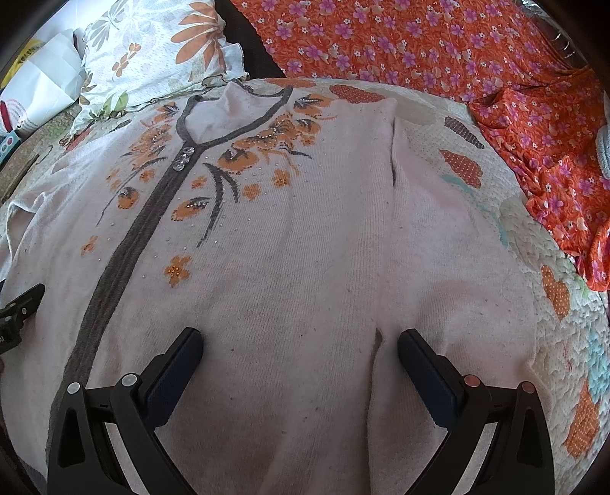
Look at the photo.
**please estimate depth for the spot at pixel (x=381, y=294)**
Its depth is about 12.1 centimetres.

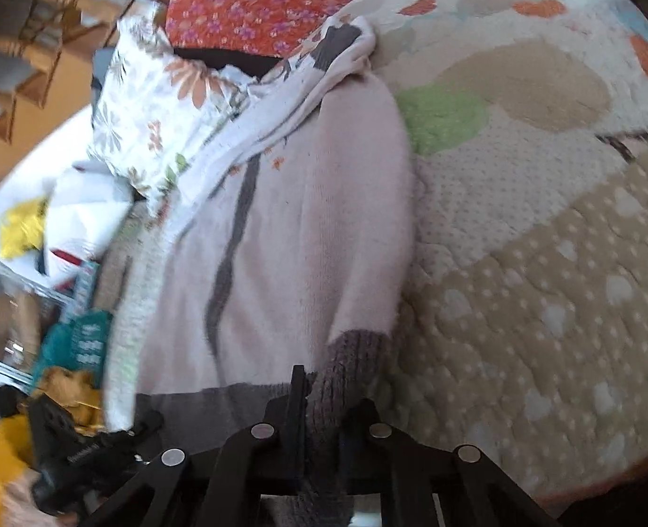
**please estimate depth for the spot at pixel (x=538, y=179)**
Its depth is about 9.7 centimetres.

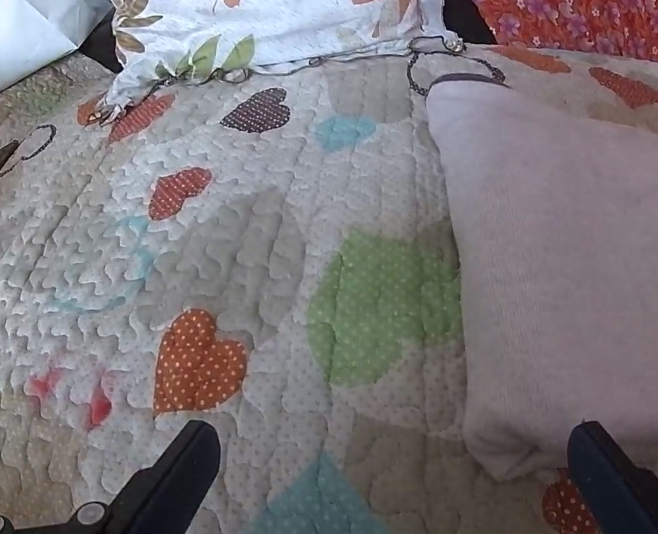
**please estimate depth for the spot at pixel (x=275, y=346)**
Its depth is about 20.0 centimetres.

